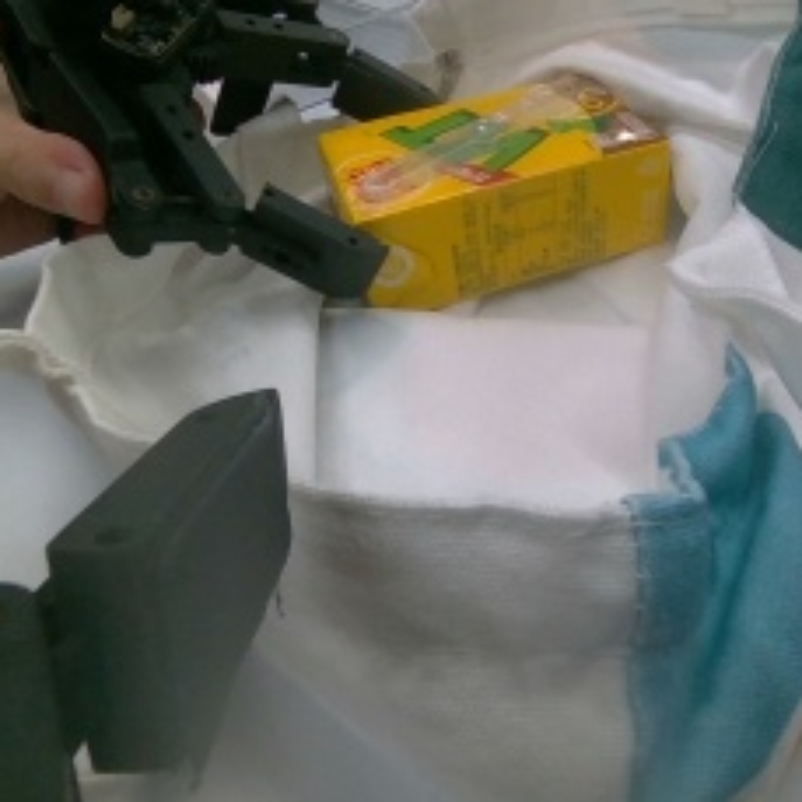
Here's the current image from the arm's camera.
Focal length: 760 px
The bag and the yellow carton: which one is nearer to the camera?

the bag

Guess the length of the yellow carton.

105 mm

